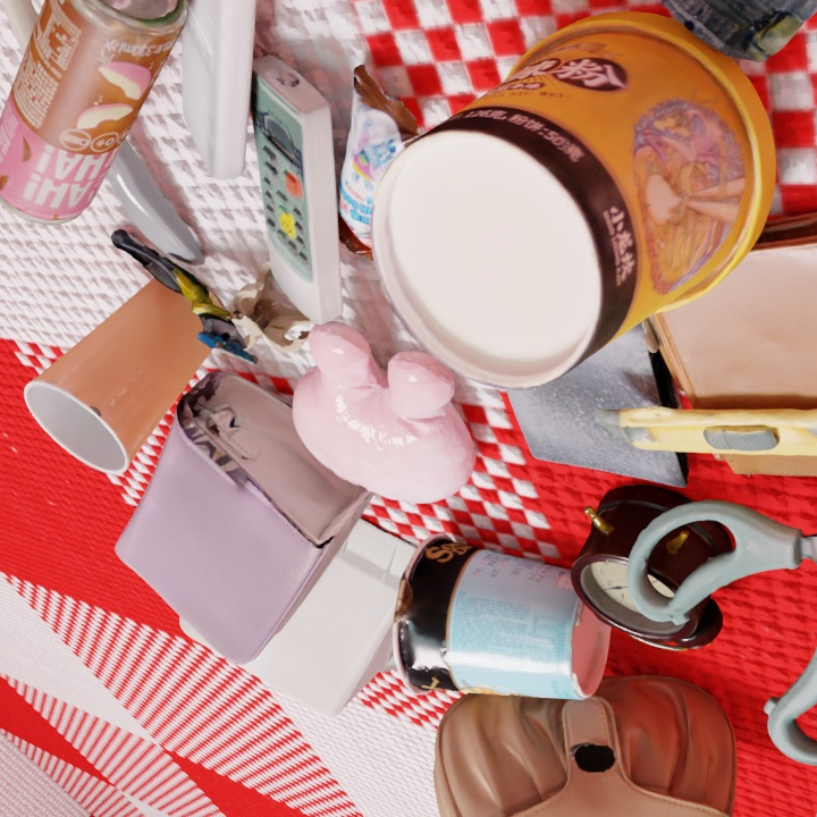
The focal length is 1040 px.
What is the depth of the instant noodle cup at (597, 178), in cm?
38.3
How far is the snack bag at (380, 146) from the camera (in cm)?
49.9
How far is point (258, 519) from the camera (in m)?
0.704
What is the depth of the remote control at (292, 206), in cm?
52.7
